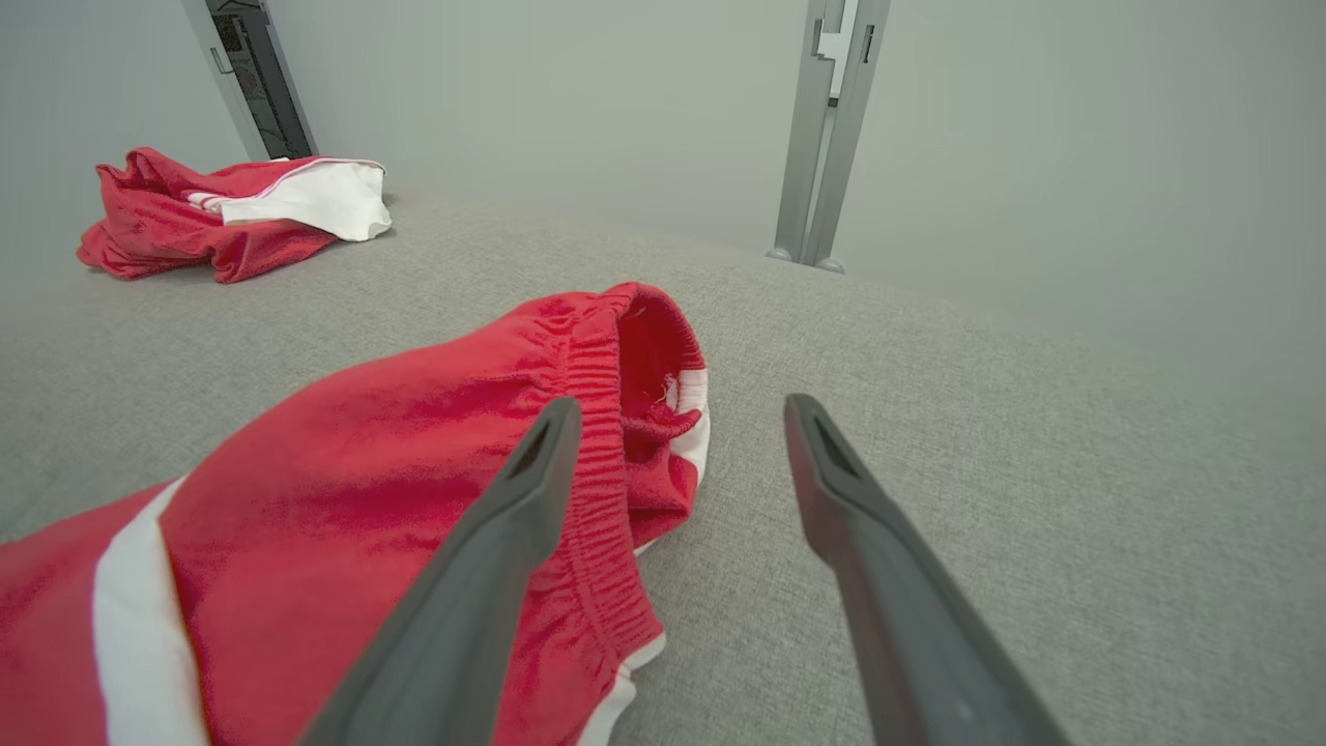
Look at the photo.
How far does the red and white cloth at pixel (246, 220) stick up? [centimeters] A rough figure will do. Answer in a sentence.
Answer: It's 6 cm tall.
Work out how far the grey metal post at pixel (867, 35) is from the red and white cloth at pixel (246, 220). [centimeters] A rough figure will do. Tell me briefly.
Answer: Approximately 58 cm.
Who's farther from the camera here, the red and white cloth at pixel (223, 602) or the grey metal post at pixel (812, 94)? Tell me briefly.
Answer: Looks like the grey metal post.
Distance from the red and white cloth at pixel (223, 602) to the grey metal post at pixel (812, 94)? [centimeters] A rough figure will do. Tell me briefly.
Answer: Looks like 65 cm.
